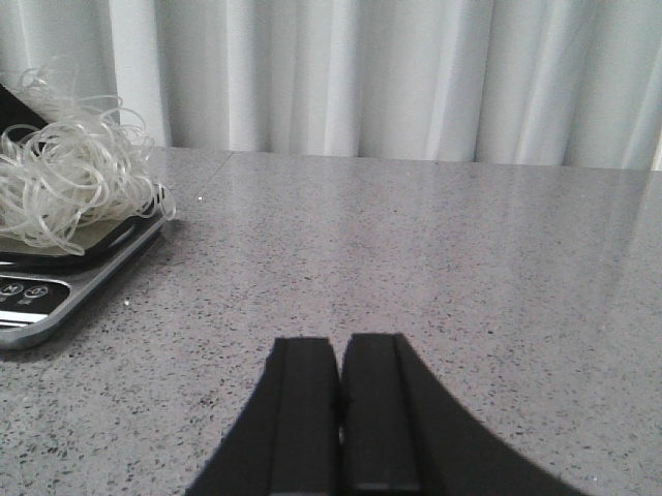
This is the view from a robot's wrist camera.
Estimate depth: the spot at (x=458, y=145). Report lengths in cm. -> 69.6 cm
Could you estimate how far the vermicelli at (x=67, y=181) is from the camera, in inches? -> 12.0 in
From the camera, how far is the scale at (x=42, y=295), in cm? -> 28.2 cm
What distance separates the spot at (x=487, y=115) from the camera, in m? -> 0.698 m
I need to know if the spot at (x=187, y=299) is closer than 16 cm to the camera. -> no
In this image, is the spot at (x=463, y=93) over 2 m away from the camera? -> no
